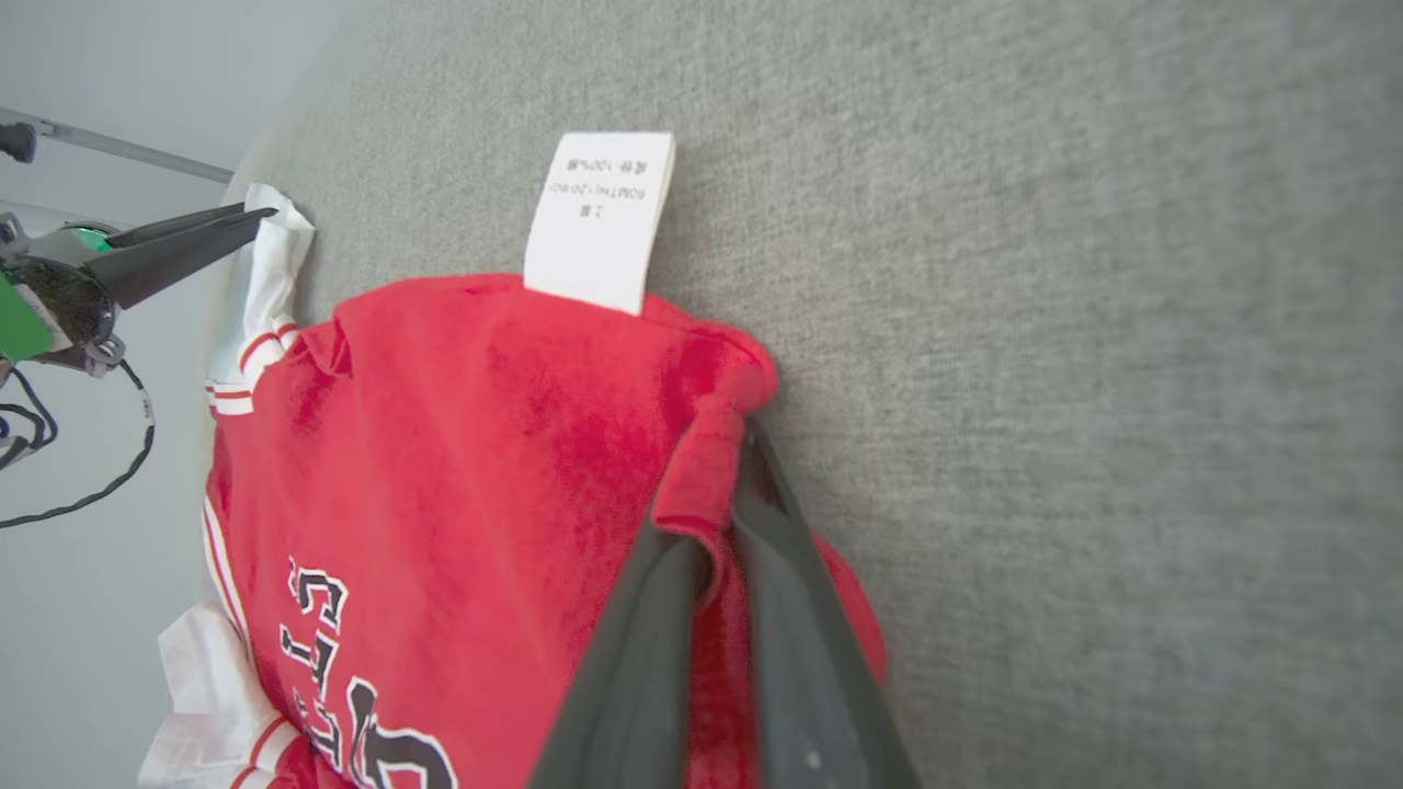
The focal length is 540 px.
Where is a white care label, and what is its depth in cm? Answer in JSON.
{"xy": [611, 168], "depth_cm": 10.5}
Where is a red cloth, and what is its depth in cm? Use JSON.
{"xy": [435, 478], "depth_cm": 14.4}
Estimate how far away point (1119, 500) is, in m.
0.066
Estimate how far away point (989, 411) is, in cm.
7.5
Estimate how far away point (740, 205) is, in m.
0.101
